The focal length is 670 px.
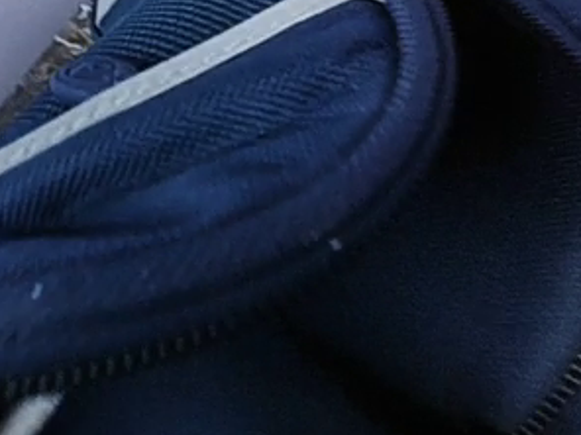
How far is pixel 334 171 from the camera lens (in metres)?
0.066

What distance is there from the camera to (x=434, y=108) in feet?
0.231

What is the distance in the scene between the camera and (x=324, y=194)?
66mm

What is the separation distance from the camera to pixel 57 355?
0.059 meters

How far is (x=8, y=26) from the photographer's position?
0.612 metres

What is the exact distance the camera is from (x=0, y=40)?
0.610 m

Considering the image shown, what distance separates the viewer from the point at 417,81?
71 millimetres

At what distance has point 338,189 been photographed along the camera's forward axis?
0.066 meters

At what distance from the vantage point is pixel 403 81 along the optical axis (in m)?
0.071
